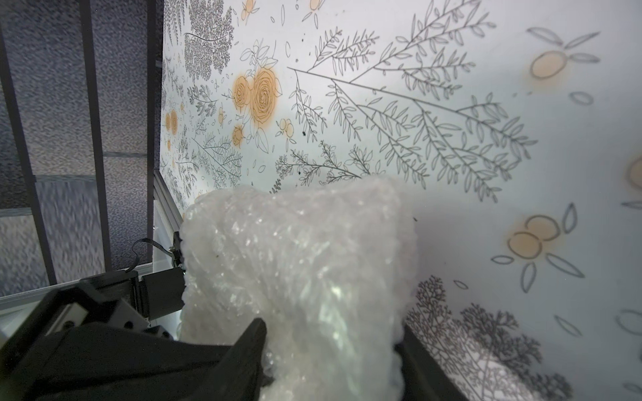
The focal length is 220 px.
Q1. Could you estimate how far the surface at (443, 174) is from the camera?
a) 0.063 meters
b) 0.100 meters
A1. b

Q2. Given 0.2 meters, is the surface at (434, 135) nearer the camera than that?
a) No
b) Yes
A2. b

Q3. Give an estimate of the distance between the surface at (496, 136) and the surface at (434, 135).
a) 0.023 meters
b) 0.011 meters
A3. a

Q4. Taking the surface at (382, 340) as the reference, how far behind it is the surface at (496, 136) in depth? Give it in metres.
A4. 0.021 meters

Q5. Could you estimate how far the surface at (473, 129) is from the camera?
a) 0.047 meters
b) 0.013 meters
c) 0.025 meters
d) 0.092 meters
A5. d

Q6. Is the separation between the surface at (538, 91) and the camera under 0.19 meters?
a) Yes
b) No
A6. a

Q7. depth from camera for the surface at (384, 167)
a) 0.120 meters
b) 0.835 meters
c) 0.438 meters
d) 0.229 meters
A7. a

